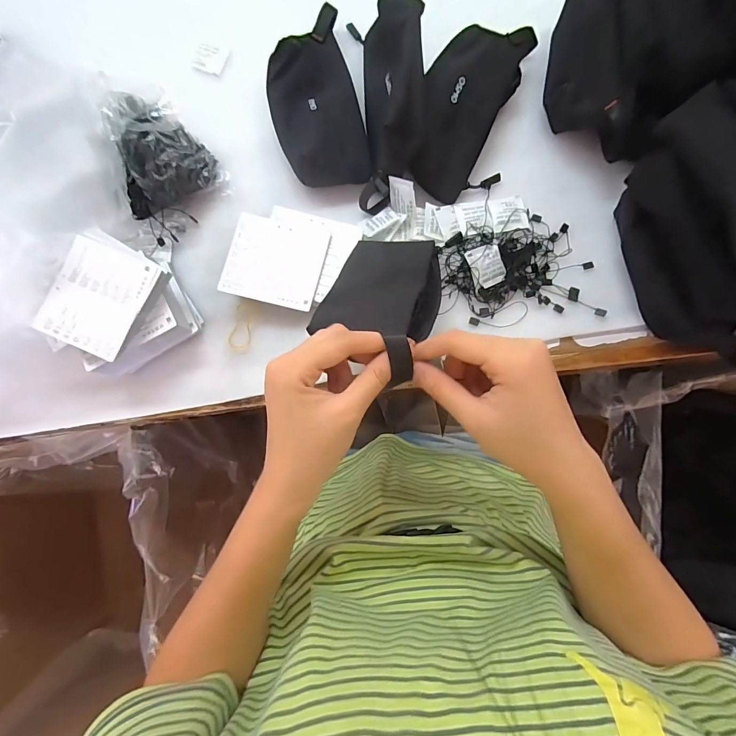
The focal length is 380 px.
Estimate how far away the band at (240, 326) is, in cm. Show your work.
Edge pixels: (250, 302), (235, 352)
True span ≈ 5.8 cm
Apparent span = √((250 - 235)² + (352 - 302)²) = 52 px
Depth = focal length · true span / apparent span = 380 · 5.8 / 52 = 42.4 cm
